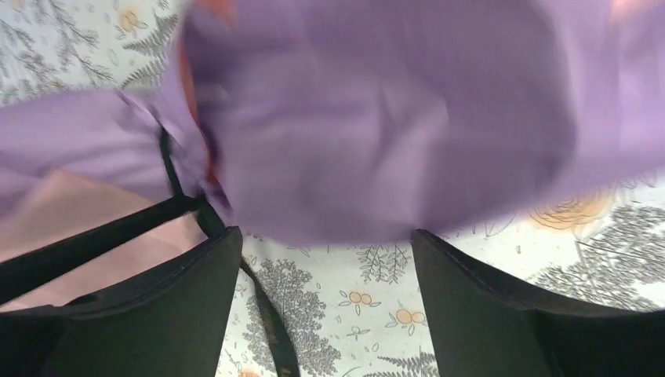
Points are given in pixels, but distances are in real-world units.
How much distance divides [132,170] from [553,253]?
10.71 inches

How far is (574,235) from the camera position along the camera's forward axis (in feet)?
0.600

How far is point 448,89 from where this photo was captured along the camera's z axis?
164 millimetres

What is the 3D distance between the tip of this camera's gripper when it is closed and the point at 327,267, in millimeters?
99

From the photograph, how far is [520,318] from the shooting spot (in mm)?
66

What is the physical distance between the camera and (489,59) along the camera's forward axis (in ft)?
0.500

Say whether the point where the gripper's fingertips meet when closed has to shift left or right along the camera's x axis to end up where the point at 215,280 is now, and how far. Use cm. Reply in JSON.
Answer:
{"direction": "left", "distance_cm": 3.8}

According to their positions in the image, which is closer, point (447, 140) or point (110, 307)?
point (110, 307)

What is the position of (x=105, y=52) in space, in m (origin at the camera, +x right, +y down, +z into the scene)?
(-0.155, -0.094, 0.225)

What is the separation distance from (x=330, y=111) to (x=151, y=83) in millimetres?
130

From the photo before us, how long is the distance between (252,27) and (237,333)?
25.2cm

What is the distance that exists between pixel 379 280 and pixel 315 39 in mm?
157

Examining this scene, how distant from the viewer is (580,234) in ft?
0.596

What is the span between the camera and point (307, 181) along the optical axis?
0.641 feet

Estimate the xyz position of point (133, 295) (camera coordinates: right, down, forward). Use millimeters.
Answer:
(-46, 24, 76)

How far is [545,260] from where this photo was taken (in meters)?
0.193

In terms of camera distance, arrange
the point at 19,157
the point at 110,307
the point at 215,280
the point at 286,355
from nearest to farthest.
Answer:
the point at 110,307
the point at 215,280
the point at 19,157
the point at 286,355

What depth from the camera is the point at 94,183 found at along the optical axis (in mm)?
229

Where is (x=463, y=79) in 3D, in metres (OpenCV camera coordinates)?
(0.062, -0.053, 0.160)

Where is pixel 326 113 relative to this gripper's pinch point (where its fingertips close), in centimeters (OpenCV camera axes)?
(-0.2, -6.2, 3.6)

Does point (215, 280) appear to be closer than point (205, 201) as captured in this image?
Yes

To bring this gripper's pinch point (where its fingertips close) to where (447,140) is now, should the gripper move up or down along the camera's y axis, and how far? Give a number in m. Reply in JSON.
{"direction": "up", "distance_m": 0.044}

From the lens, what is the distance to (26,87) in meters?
0.259

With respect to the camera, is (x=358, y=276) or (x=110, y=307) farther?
(x=358, y=276)

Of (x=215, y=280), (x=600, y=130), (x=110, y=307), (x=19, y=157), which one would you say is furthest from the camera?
(x=19, y=157)

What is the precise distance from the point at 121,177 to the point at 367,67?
7.20 inches

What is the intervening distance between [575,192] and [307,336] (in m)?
0.216
